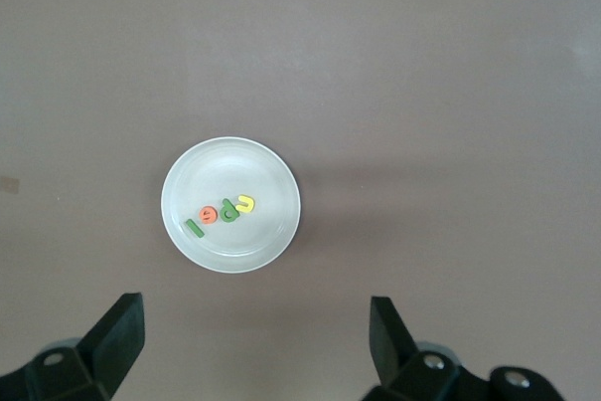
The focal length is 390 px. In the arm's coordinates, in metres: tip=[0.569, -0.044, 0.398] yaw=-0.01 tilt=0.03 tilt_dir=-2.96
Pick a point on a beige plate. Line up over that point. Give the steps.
Beige plate: pixel (234, 167)
Where the gripper would land: (282, 173)
Gap right in the picture: about -0.069 m
Gap up in the picture: about 0.006 m
Picture right, in the arm's axes = (cos(yaw), sin(yaw)) = (cos(-0.01), sin(-0.01)) = (1.000, -0.010)
Picture up, in the arm's axes = (-sin(yaw), cos(yaw)) = (0.010, 1.000)
Move = gap right * picture right + gap up * picture up = -0.069 * (1.000, -0.010) + 0.006 * (0.010, 1.000) = (-0.069, 0.007) m
Target = tip + move = (0.569, -0.044) + (-0.069, 0.007) = (0.500, -0.037) m
Distance to move = sqrt((-0.069)^2 + 0.007^2) = 0.069 m
Lined up to begin with (within 0.02 m)? 0.069 >= 0.02, so no
